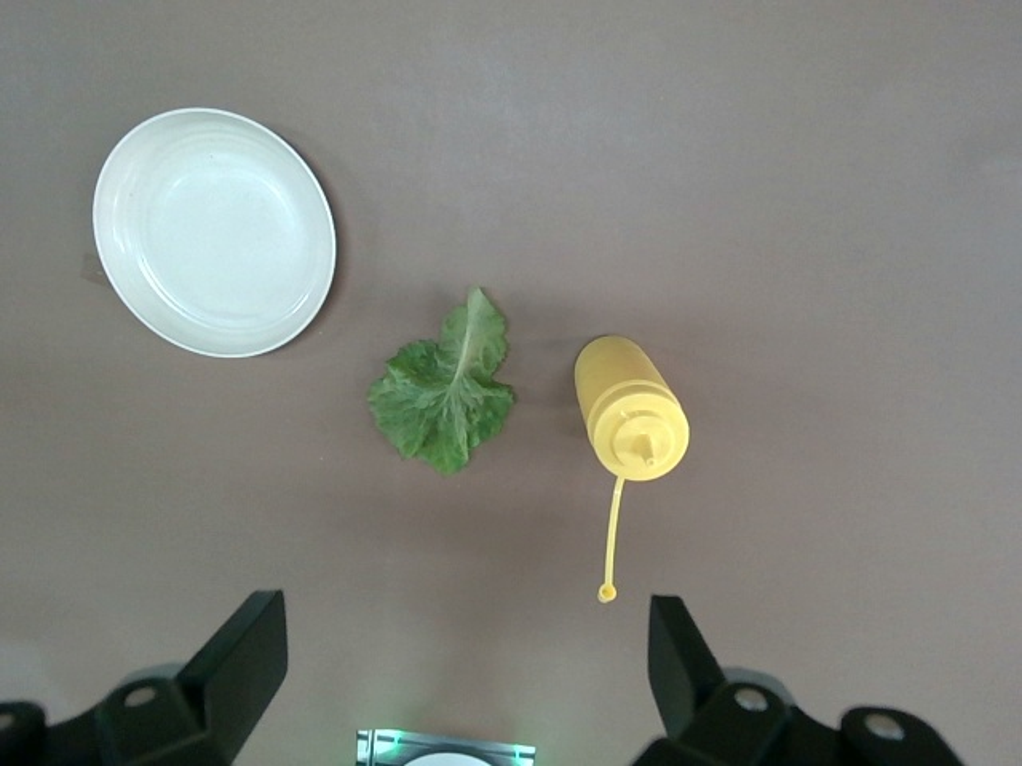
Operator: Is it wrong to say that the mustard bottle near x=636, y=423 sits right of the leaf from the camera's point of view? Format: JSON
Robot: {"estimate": "no"}
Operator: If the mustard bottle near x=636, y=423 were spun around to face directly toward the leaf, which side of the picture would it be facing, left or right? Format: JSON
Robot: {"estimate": "left"}
